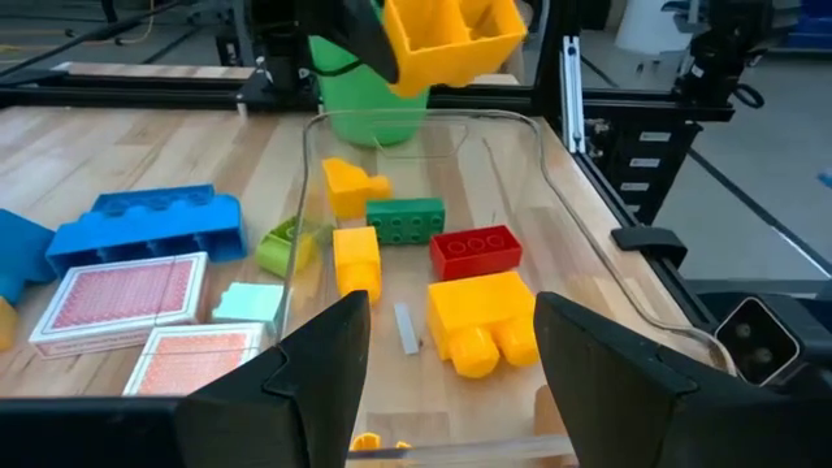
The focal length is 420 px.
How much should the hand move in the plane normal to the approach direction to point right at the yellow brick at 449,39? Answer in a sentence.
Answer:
It's 0.5 cm right and 7.8 cm up in the gripper's frame.
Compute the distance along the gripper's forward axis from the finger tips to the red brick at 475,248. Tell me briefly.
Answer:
20.1 cm more.
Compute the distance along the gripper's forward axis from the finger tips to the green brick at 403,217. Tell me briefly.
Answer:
22.5 cm more.
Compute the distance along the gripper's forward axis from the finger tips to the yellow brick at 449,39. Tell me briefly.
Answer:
14.2 cm more.
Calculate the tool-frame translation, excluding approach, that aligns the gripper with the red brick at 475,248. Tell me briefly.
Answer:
Go 3.2 cm right and 6.1 cm down.
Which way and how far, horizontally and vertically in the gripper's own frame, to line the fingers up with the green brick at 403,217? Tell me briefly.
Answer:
Shift 2.3 cm left and 4.4 cm down.
